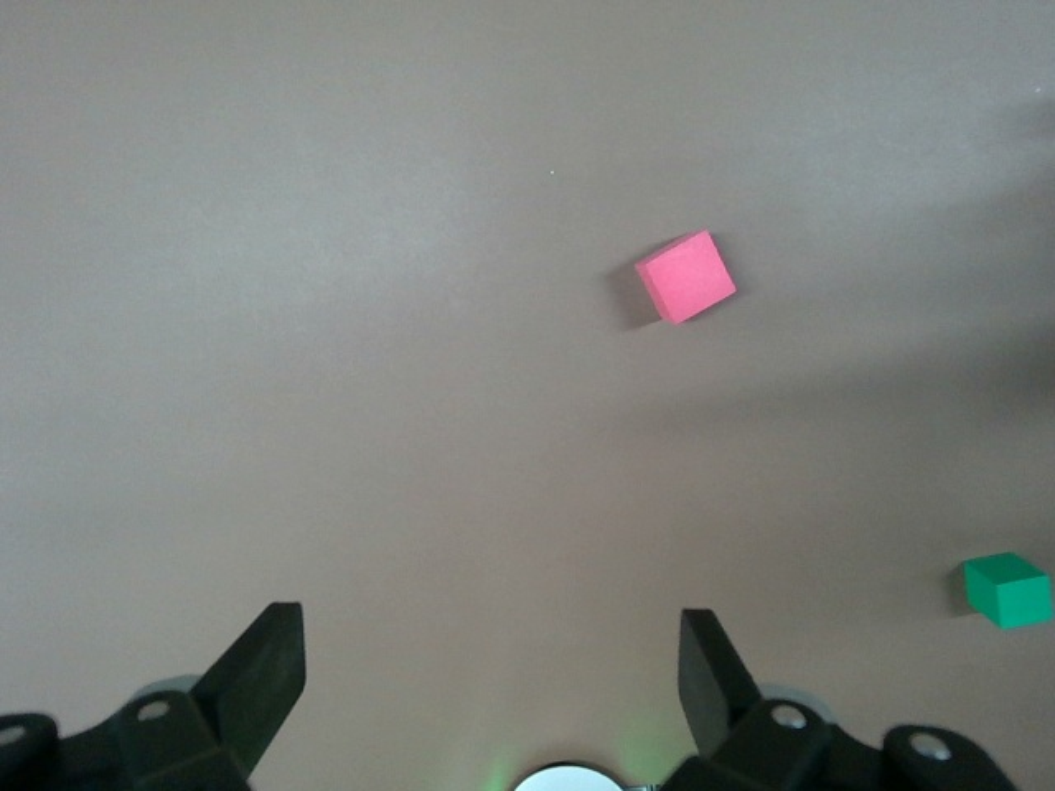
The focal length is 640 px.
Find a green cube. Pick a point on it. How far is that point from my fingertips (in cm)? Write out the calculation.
Where the fingertips would meet: at (492, 644), depth ≈ 16.4 cm
Green cube: at (1009, 589), depth ≈ 61.1 cm
Ahead = object depth − fingertip depth = 61.1 − 16.4 = 44.7 cm
Right of the fingertips ≈ 47.1 cm
Down from the fingertips ≈ 11.8 cm
Total distance = √(ahead² + right² + down²) = √(44.7² + 47.1² + 11.8²) = 66.0 cm
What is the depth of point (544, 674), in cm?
69.6
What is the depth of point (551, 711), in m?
0.706
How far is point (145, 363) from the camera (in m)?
0.632
